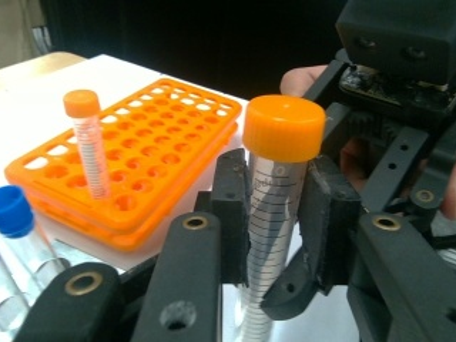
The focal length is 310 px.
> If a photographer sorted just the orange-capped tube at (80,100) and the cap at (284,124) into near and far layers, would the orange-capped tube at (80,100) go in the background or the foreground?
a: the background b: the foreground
a
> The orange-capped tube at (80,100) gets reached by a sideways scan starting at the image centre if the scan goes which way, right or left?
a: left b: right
a
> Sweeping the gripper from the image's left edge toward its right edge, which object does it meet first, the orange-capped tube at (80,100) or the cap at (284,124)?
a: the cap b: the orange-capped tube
b
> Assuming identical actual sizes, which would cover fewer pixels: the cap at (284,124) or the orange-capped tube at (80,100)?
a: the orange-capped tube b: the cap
a
